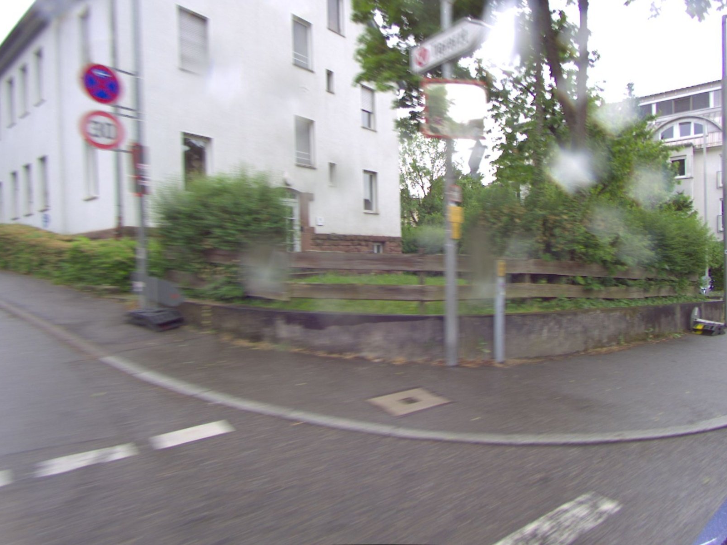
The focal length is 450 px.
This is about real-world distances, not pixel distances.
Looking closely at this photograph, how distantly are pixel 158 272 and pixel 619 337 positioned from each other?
843cm

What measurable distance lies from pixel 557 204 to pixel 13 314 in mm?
9155

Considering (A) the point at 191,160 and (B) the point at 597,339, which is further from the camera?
(A) the point at 191,160

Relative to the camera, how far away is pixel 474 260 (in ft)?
22.6

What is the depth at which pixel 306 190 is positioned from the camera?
603 inches

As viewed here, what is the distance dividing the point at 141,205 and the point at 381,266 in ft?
12.0

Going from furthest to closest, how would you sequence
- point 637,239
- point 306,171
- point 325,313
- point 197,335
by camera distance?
point 306,171 > point 637,239 > point 197,335 > point 325,313

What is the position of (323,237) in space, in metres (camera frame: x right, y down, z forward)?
(-1.38, -1.18, 15.91)

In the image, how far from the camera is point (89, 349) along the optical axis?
5761 millimetres

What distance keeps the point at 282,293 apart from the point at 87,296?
176 inches

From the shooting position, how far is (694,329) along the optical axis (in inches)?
402

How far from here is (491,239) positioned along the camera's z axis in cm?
765

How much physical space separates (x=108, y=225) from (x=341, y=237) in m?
7.39

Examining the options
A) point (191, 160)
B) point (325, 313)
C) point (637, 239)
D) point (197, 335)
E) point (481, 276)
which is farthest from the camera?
point (191, 160)

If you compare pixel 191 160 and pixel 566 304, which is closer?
pixel 566 304

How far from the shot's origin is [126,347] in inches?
230

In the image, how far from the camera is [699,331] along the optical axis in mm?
10081

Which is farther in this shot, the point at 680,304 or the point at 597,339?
the point at 680,304

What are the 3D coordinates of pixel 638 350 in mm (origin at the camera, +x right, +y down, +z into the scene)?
(4692, 1282, 7491)

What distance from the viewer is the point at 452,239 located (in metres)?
5.83

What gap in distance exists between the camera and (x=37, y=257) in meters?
11.4

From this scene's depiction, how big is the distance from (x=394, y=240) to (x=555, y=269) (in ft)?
37.8

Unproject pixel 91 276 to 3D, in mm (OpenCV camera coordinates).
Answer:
(-5740, 76, 9844)
